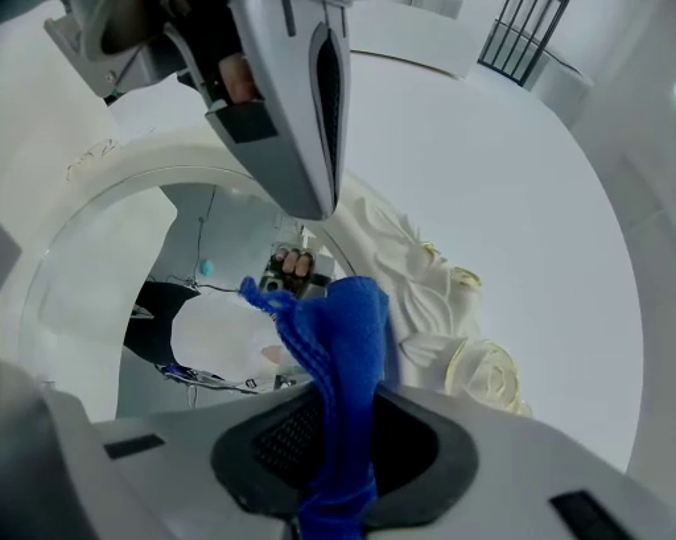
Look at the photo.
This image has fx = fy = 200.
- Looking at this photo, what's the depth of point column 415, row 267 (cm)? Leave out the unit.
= 11.8
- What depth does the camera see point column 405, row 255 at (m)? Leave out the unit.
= 0.125
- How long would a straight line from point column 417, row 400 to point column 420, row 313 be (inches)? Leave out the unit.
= 2.0
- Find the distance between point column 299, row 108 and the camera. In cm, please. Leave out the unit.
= 5.4
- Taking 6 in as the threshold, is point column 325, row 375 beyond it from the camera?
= nope
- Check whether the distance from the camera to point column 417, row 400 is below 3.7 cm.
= nope
